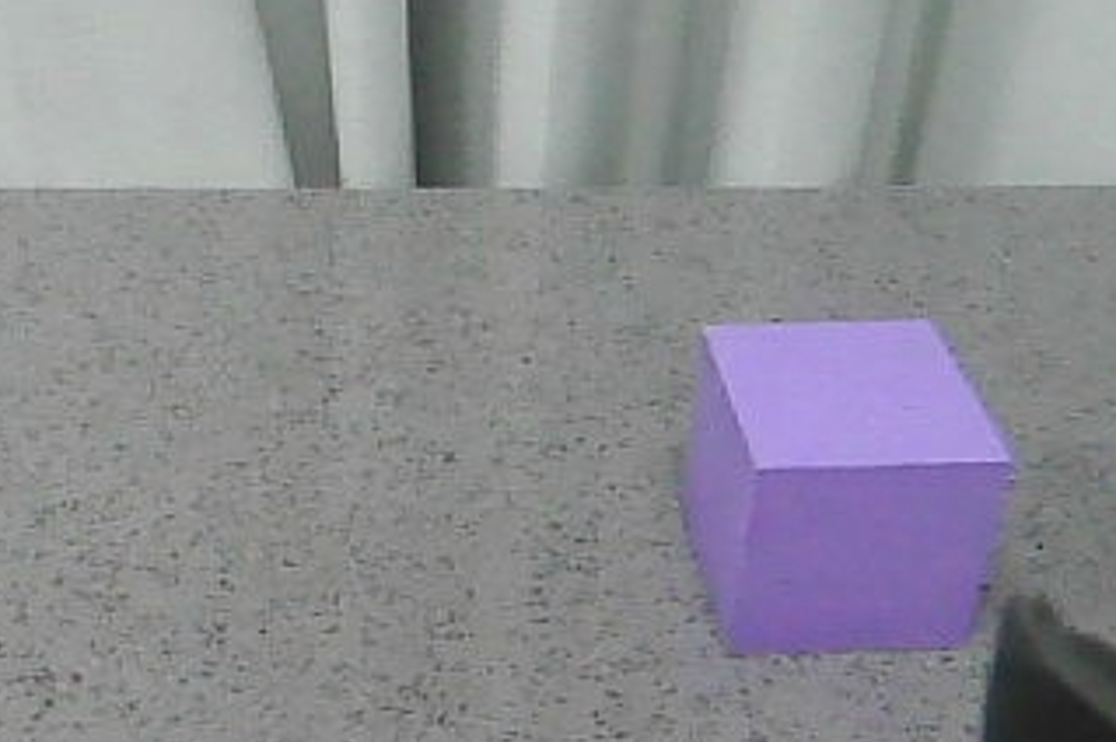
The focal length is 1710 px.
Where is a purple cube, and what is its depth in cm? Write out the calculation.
Position in the image: (851, 456)
Edges: (842, 325), (854, 650)
Size in the image = √((854 − 842)² + (650 − 325)²) = 325 px
Physical size ≈ 8.2 cm
Depth = focal length × physical size / size in the image = 1710 × 8.2 / 325 = 43.1 cm
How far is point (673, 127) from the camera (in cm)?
66.0
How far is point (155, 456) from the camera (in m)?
0.492
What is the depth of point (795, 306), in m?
0.562
